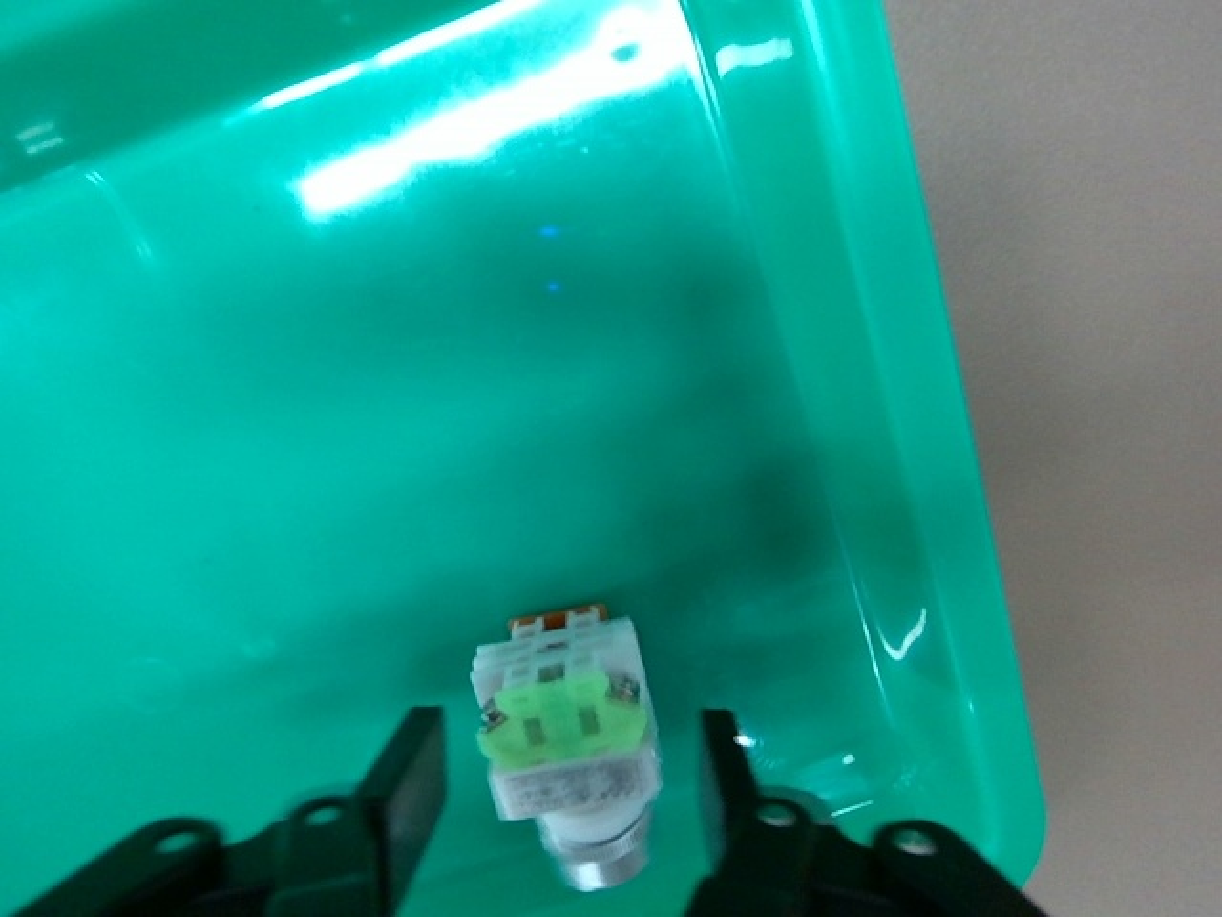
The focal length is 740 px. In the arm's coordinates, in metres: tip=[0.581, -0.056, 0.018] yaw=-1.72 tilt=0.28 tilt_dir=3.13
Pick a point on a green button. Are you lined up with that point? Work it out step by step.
Green button: at (558, 736)
Spot straight below the gripper: (570, 746)
Gap right in the image ≈ -0.002 m
Gap up in the image ≈ 0.007 m
Image right, in the arm's axes = (cos(yaw), sin(yaw)) = (cos(-1.72), sin(-1.72)) = (-0.149, -0.989)
Image up, in the arm's axes = (-sin(yaw), cos(yaw)) = (0.989, -0.149)
Move = gap right × image right + gap up × image up = -0.002 × (-0.149, -0.989) + 0.007 × (0.989, -0.149) = (0.007, 0.001) m
New position = tip + move = (0.581, -0.056) + (0.007, 0.001) = (0.588, -0.055) m
Distance to move = √(0.007² + 0.001²) = 0.007 m
Lined up (within 0.02 m)? 0.007 < 0.02, so yes
